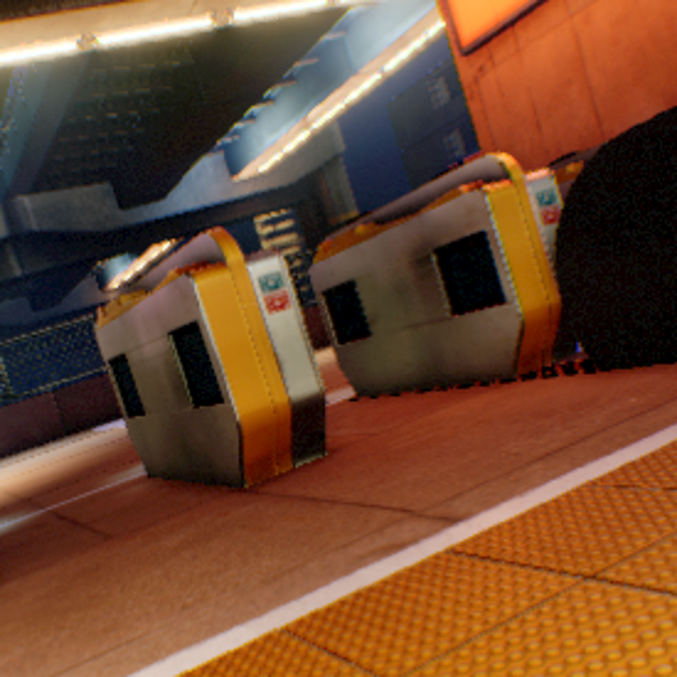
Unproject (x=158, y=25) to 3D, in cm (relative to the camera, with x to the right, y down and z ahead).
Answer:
(-314, -520, 1355)

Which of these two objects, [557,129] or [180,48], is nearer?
[557,129]

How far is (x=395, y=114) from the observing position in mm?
50449

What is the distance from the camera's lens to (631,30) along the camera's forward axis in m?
8.67

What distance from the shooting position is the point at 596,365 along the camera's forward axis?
4.13 m

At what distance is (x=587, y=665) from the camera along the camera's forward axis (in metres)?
1.31

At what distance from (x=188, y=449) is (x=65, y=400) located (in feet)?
37.8

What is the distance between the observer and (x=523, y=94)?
990 centimetres

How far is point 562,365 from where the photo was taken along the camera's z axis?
4.57 m

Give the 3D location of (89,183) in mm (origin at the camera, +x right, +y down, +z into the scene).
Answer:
(-10553, -6394, 32393)

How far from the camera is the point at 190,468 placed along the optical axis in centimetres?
435

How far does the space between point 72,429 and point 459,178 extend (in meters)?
11.9

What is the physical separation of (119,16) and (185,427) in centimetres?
1050

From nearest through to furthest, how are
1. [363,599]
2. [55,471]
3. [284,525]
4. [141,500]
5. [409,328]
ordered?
[363,599] < [284,525] < [141,500] < [409,328] < [55,471]

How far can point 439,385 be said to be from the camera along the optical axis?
5.21 metres

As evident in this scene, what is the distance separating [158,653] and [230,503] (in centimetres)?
163

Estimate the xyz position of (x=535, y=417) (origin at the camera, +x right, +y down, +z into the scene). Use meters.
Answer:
(0.78, 0.35, 3.46)

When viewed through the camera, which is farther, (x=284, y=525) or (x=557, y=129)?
(x=557, y=129)

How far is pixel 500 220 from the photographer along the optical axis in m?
4.52

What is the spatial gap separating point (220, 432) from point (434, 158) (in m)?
46.5

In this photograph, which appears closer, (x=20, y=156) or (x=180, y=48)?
(x=180, y=48)

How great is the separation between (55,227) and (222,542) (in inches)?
1230

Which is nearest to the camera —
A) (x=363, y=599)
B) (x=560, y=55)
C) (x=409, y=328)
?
(x=363, y=599)
